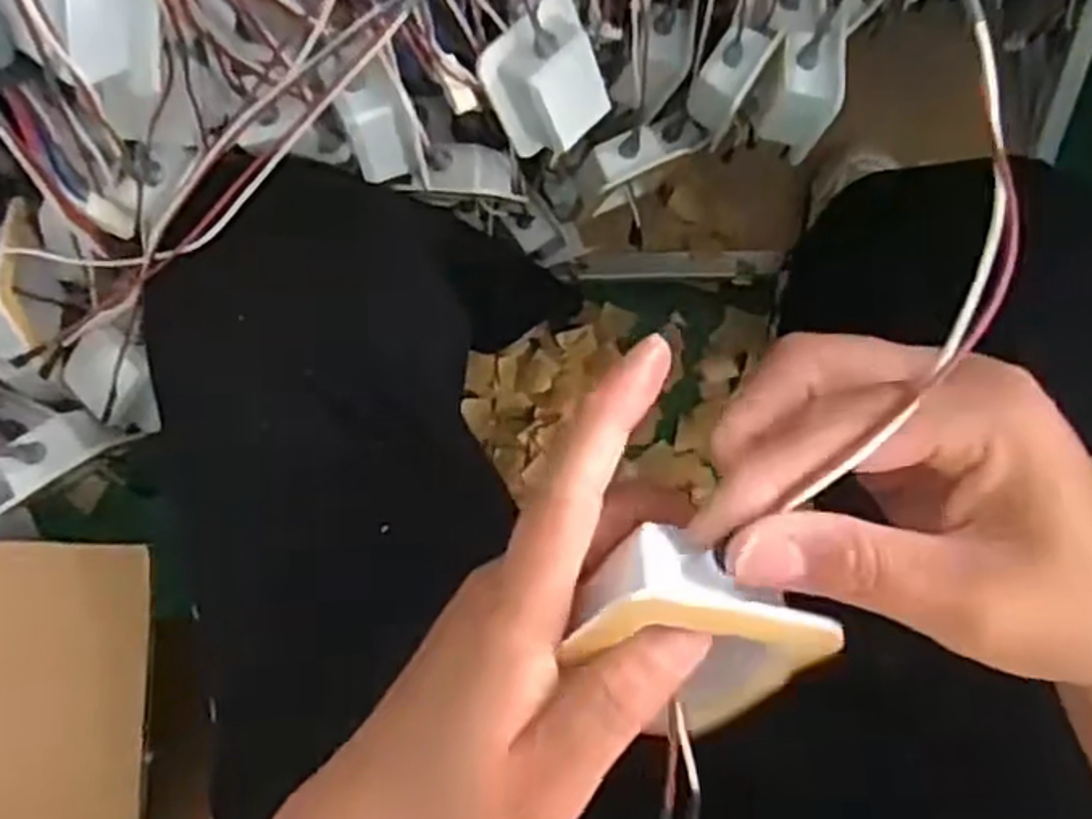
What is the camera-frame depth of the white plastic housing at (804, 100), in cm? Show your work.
Edge pixels: (841, 26), (771, 143)
Physical size across the line of sight: about 7.8 cm
Apparent size = sqrt((841 - 771)^2 + (143 - 26)^2) = 136 px
Focal length: about 960 px
Depth = focal length * physical size / apparent size = 960 * 7.8 / 136 = 55.1 cm
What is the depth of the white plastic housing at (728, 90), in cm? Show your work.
Edge pixels: (774, 30), (711, 140)
Physical size across the line of sight: about 7.3 cm
Apparent size = sqrt((774 - 711)^2 + (140 - 30)^2) = 127 px
Depth = focal length * physical size / apparent size = 960 * 7.3 / 127 = 55.2 cm
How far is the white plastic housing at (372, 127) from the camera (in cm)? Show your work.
Edge pixels: (365, 68), (413, 176)
Physical size across the line of sight: about 5.7 cm
Apparent size = sqrt((413 - 365)^2 + (176 - 68)^2) = 118 px
Depth = focal length * physical size / apparent size = 960 * 5.7 / 118 = 46.4 cm
